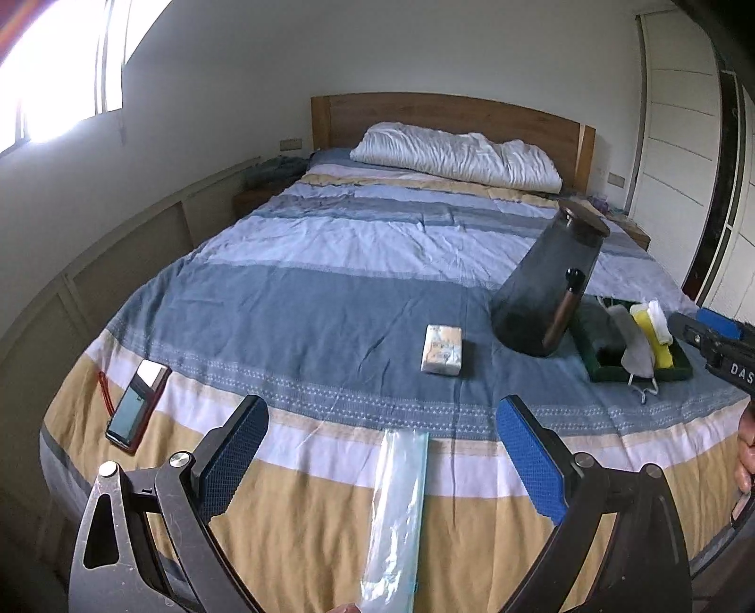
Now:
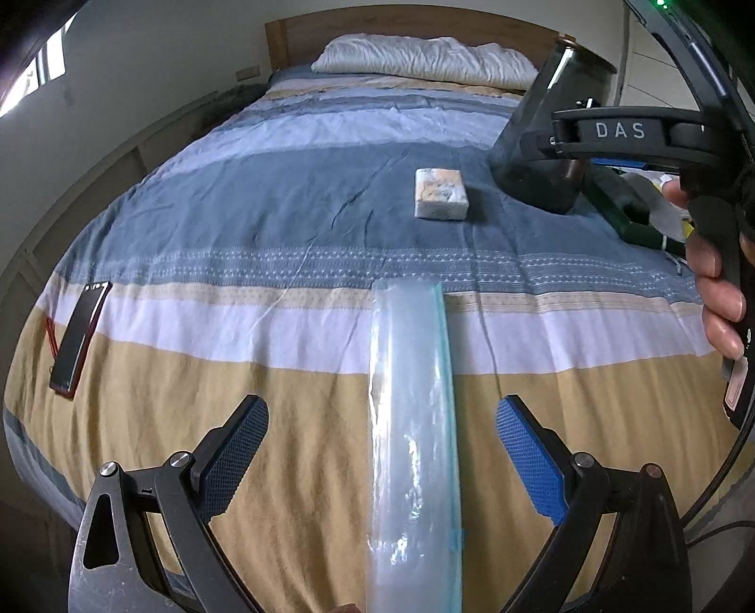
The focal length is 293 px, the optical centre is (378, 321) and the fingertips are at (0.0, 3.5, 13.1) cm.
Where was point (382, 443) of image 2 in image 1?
[376, 529]
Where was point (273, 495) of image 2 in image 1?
[307, 552]
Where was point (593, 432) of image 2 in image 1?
[516, 540]
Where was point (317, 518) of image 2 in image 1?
[332, 567]
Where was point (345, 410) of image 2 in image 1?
[356, 509]
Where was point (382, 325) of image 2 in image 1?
[386, 459]
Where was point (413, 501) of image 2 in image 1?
[389, 563]
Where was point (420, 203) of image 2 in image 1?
[425, 364]
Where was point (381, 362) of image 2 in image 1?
[382, 482]
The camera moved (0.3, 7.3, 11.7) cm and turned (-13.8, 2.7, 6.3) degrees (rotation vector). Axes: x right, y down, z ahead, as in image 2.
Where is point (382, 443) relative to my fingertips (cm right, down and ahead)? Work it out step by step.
Match in image 1: (376, 529)
Lens distortion: too large to triangulate
Depth ≈ 15.5 cm
Right of the camera ≈ 0.2 cm
Down from the camera ≈ 6.9 cm
From the fingertips = (right, down, depth) - fingertips = (0.2, 6.9, 15.5) - (0.0, 3.5, 13.1) = (0.2, 3.4, 2.4) cm
Is that point where the fingertips would close? no
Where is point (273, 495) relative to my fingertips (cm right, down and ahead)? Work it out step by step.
Match in image 1: (307, 552)
Lens distortion: too large to triangulate
Depth ≈ 14.4 cm
Right of the camera ≈ -6.3 cm
Down from the camera ≈ 10.4 cm
From the fingertips = (right, down, depth) - fingertips = (-6.3, 10.4, 14.4) - (0.0, 3.5, 13.1) = (-6.3, 6.9, 1.3) cm
Is that point where the fingertips would close? no
